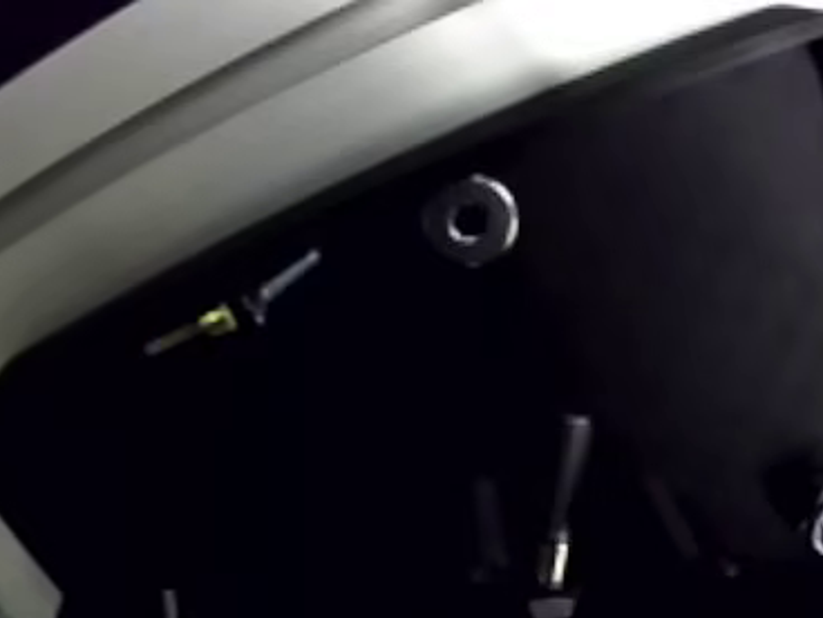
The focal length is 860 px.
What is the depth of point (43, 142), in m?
0.15
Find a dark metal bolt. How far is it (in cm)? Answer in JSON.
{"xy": [557, 520], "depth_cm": 18.0}
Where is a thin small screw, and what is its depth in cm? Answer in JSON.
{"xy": [220, 319], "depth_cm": 15.8}
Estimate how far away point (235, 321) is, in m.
0.16
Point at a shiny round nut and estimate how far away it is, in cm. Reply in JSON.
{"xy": [470, 218], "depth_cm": 15.6}
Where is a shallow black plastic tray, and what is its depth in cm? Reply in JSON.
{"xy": [705, 272], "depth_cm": 16.3}
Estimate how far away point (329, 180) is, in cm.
15.7
